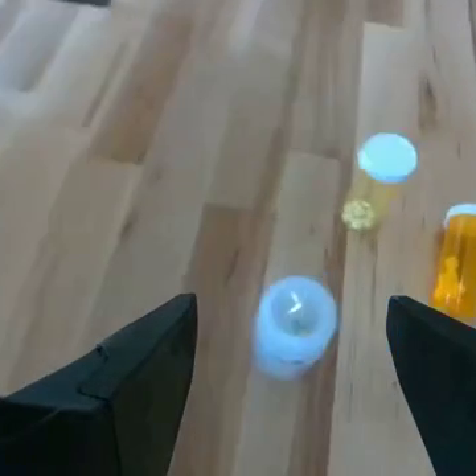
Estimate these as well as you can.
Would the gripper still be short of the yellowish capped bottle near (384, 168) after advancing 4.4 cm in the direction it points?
Yes

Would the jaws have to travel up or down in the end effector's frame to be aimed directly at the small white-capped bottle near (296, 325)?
It's down.

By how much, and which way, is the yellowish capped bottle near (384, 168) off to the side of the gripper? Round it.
Best guess: 5 cm to the right.

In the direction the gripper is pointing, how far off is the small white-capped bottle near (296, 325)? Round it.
Something like 5 cm.

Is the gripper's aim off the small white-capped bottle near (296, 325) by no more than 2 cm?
No

